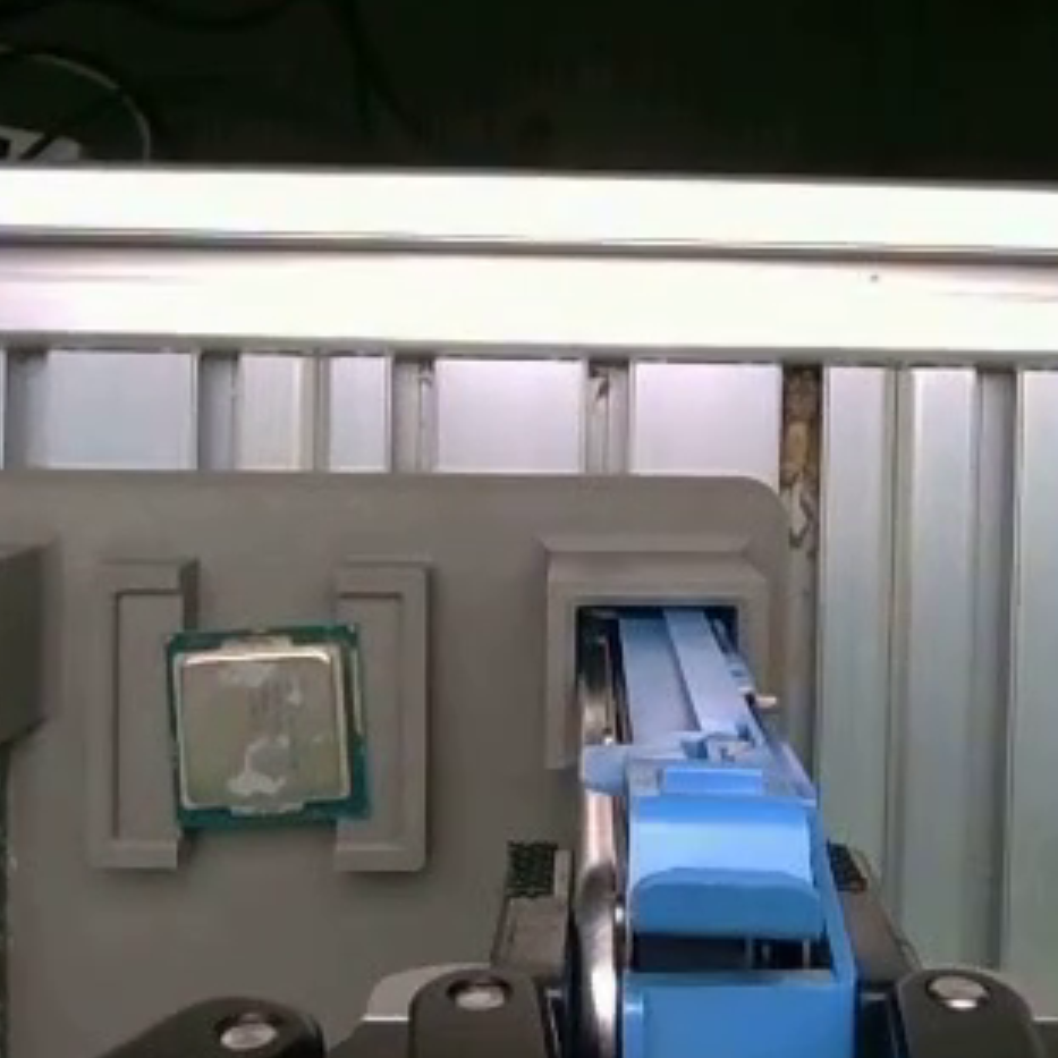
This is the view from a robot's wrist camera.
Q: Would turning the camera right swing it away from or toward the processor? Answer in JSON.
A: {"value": "away from"}
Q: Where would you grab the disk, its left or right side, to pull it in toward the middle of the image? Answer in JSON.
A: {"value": "left"}
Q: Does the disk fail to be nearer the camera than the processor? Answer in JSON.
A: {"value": "no"}
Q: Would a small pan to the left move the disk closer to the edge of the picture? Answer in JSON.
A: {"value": "yes"}
